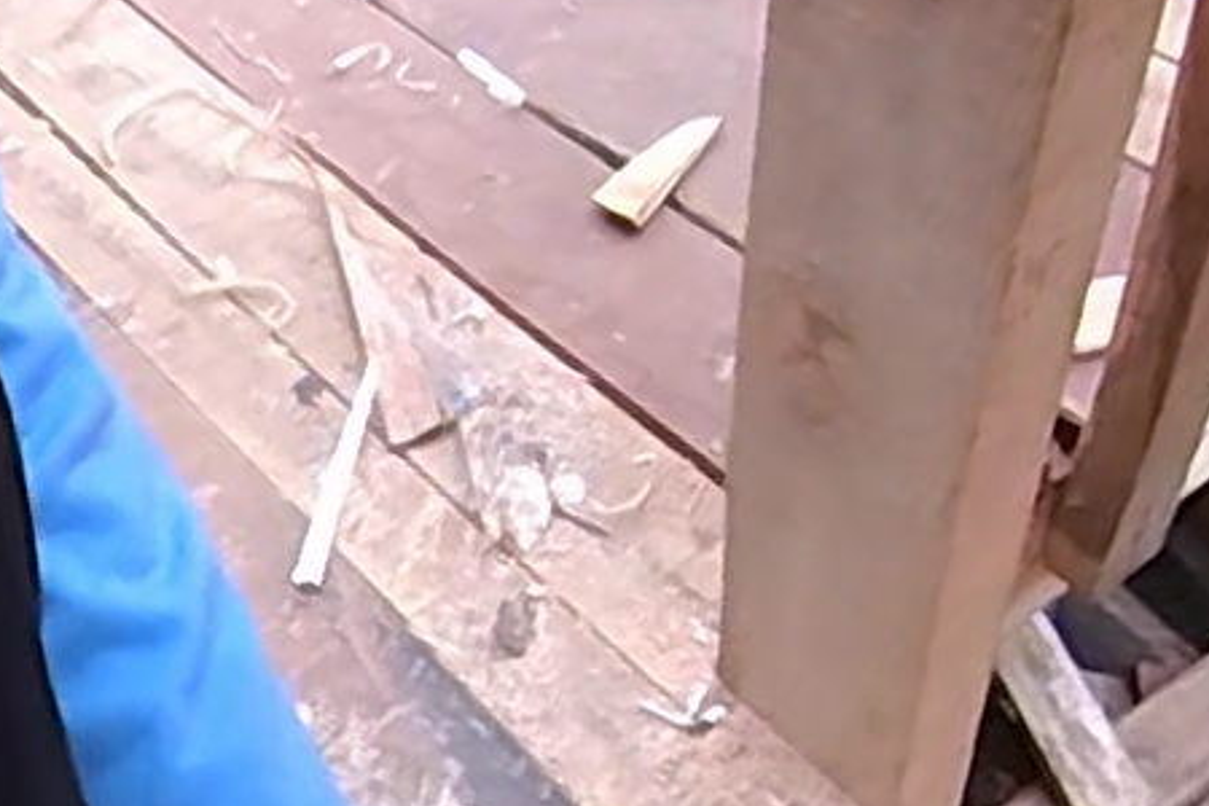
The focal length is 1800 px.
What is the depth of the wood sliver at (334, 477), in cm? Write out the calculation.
Edges: (370, 362), (303, 591)
Real size ≈ 10.1 cm
Apparent size = sqrt((370 - 303)^2 + (591 - 362)^2) = 239 px
Depth = focal length * real size / apparent size = 1800 * 10.1 / 239 = 76.1 cm
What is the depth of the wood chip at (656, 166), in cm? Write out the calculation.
Edges: (716, 115), (611, 220)
Real size ≈ 7.4 cm
Apparent size = sqrt((716 - 611)^2 + (220 - 115)^2) = 148 px
Depth = focal length * real size / apparent size = 1800 * 7.4 / 148 = 90.0 cm
